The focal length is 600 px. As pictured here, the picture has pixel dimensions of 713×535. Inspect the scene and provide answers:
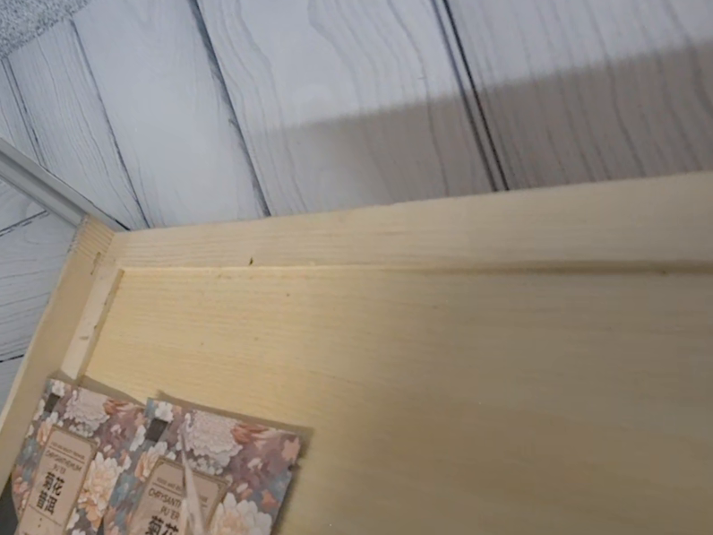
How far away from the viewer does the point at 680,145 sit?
0.29 meters

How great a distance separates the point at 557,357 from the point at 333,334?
6.2 centimetres

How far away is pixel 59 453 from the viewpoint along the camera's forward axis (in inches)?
8.91

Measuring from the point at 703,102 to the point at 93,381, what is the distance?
0.833 ft

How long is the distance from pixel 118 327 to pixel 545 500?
0.616ft

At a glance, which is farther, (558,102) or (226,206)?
(226,206)

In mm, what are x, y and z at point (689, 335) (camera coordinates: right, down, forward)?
(61, 14, 134)

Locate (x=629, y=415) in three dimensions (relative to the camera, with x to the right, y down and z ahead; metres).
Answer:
(0.052, 0.029, 0.132)

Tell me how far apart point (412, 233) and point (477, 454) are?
6.3 cm

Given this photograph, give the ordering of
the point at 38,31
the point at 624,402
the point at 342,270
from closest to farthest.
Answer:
the point at 624,402 < the point at 342,270 < the point at 38,31

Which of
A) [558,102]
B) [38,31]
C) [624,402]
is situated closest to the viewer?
[624,402]

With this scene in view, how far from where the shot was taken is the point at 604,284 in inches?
5.82

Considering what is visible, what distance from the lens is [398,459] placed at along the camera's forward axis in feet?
0.50

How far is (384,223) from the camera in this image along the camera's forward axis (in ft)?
0.62

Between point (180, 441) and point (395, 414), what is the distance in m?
0.08

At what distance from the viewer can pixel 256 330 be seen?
201 mm

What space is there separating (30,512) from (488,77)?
0.859ft

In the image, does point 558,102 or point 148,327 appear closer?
point 148,327

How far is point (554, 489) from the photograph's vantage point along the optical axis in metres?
0.13

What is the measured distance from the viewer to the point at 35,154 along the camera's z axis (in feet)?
1.99

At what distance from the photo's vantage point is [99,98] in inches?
17.68

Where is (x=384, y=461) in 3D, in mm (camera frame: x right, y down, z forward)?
(7, 46, 153)

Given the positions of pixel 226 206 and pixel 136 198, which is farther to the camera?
pixel 136 198
